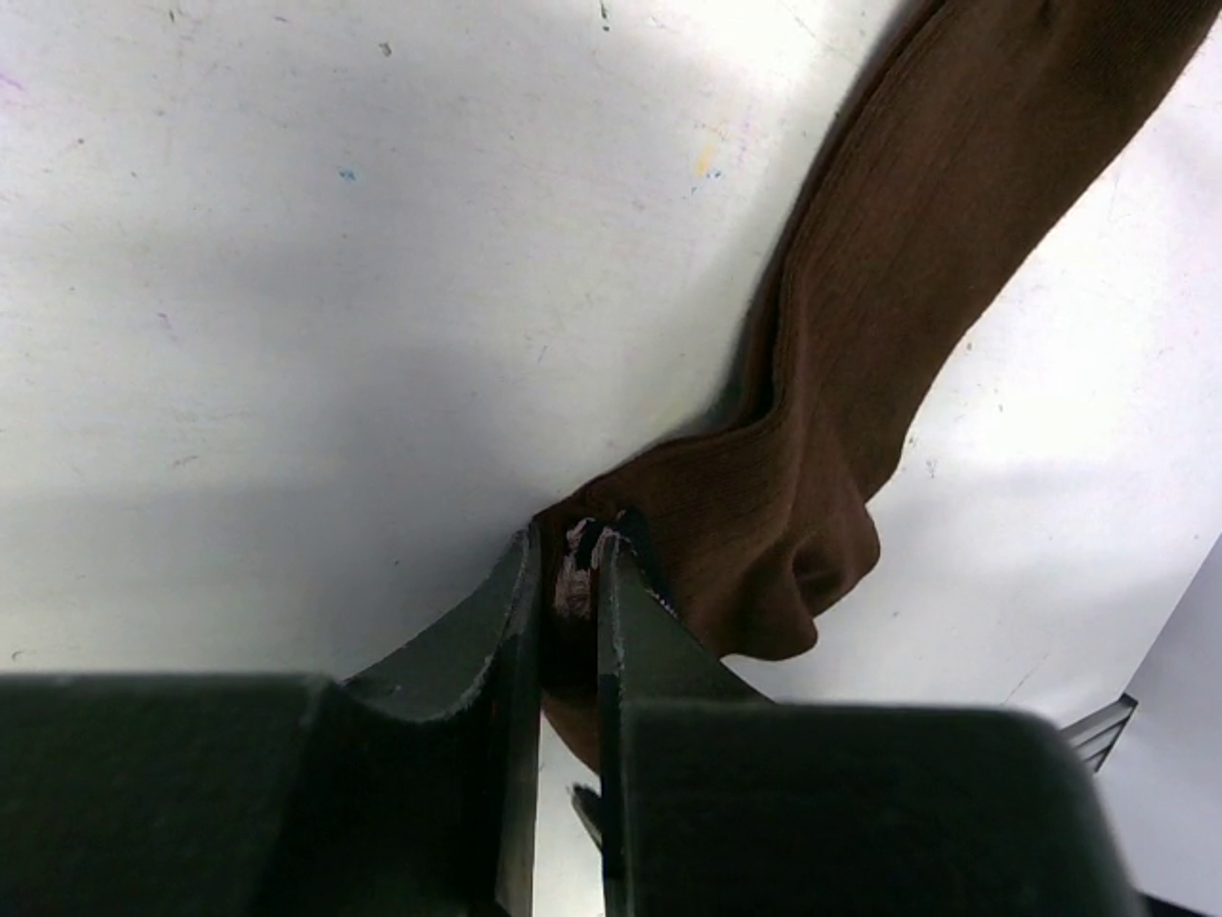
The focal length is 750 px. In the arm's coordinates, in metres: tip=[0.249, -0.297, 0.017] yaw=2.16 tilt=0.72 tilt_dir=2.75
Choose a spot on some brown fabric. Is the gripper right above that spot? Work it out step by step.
Brown fabric: at (995, 106)
Where the gripper would land: (577, 551)
Offset right in the picture ≈ 0.113 m
Offset up in the picture ≈ 0.077 m
Picture right, in the arm's axes = (cos(yaw), sin(yaw)) = (cos(2.16), sin(2.16)) = (-0.556, 0.831)
Picture up, in the arm's axes = (-sin(yaw), cos(yaw)) = (-0.831, -0.556)
Move = offset right × picture right + offset up × picture up = 0.113 × (-0.556, 0.831) + 0.077 × (-0.831, -0.556) = (-0.127, 0.051) m
New position = tip + move = (0.249, -0.297) + (-0.127, 0.051) = (0.122, -0.246) m
Distance to move = √((-0.127)² + 0.051²) = 0.137 m
Lined up (within 0.02 m)? 0.137 ≥ 0.02, so no
